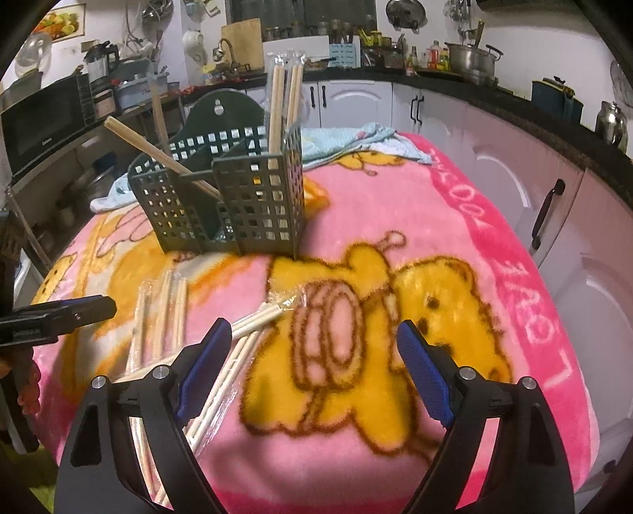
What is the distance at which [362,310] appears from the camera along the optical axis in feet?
0.620

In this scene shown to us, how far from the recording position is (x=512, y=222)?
33.5 cm

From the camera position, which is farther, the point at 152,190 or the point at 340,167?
the point at 340,167

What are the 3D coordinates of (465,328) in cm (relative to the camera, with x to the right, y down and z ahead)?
(12.3, 5.6, 16.5)

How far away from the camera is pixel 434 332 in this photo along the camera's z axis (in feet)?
0.550

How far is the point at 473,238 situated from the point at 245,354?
263mm

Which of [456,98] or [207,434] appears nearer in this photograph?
[207,434]

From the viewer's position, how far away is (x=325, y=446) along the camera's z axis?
116 mm

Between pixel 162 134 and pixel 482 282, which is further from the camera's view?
pixel 162 134

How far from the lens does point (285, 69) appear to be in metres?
0.185

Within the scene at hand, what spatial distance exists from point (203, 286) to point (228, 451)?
152 mm

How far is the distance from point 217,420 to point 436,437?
0.475 ft

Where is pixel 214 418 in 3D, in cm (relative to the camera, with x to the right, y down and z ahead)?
(-6.8, 10.8, 12.8)

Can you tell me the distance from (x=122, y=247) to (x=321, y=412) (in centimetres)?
34.8

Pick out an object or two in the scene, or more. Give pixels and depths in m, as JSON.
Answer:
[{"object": "dark green slotted utensil caddy", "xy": [237, 198], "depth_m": 0.199}, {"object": "pale blue towel", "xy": [356, 142], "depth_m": 0.445}, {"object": "cluttered kitchen counter", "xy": [455, 75], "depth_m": 0.590}]

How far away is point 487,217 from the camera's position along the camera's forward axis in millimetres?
265

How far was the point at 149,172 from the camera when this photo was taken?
186 mm

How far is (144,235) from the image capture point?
0.295m
